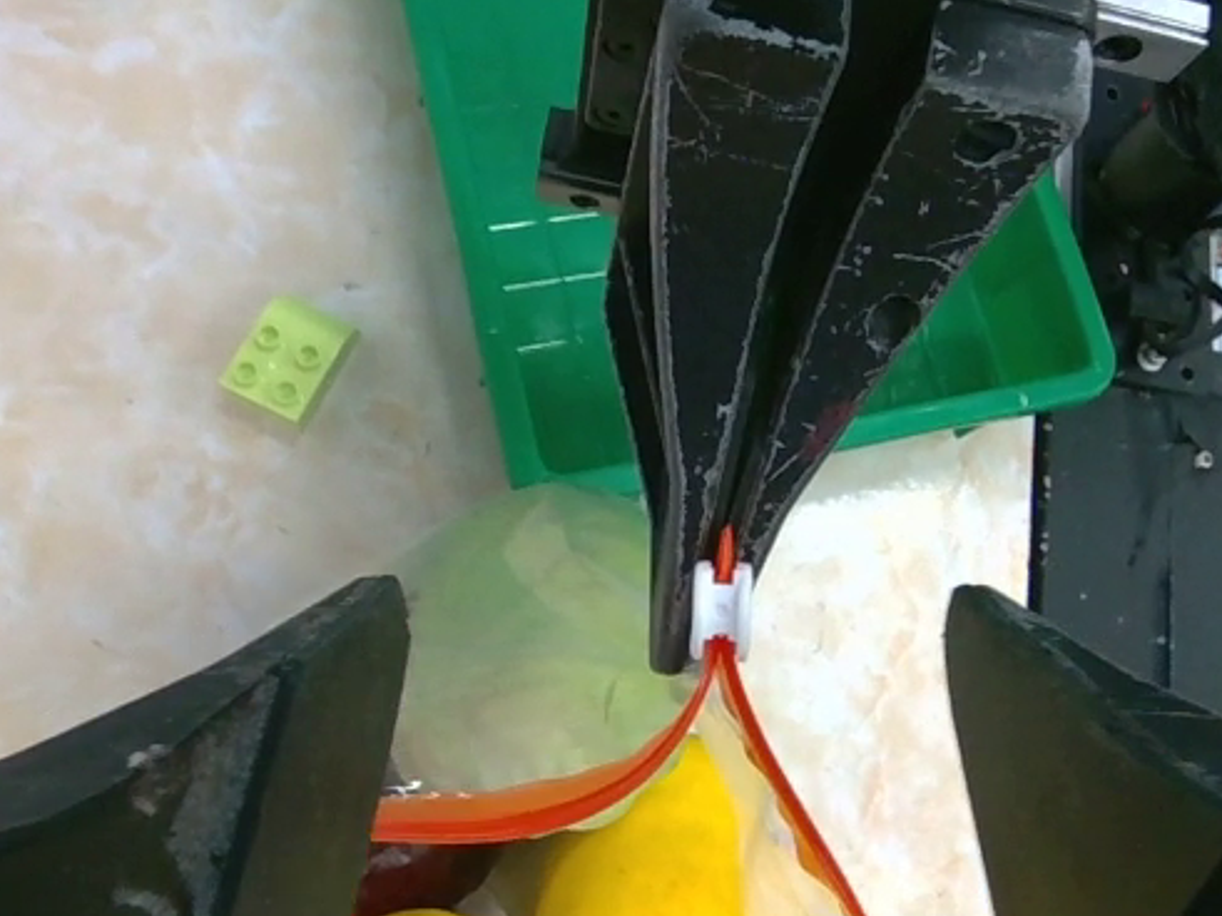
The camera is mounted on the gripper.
[request] Check whether the width of the lime block located at <289, 357> is under 2 centimetres.
[reply] no
[request] From the camera, how far is the lime block located at <289, 357>?
[reply] The photo places the lime block located at <289, 357> at a depth of 39.9 centimetres.
